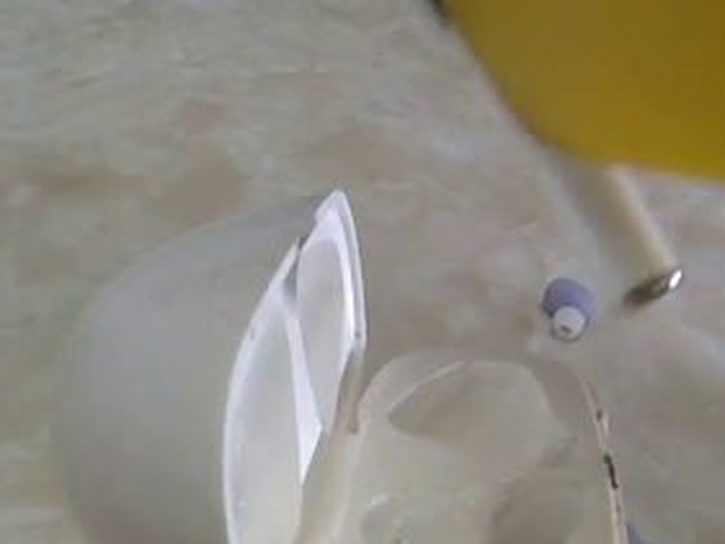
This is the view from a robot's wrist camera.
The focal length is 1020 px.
How far from the spot at pixel (357,449) is the lilac bud seen at (563,308)?
Options: 162 mm | 79 mm | 674 mm | 330 mm
330 mm
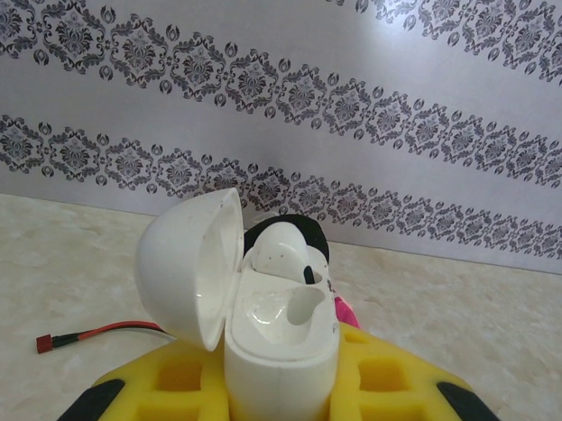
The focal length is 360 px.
How far from the round white bud seen at (278,251) is the white charging case seen at (284,351)?
Options: 25 mm | 15 mm
25 mm
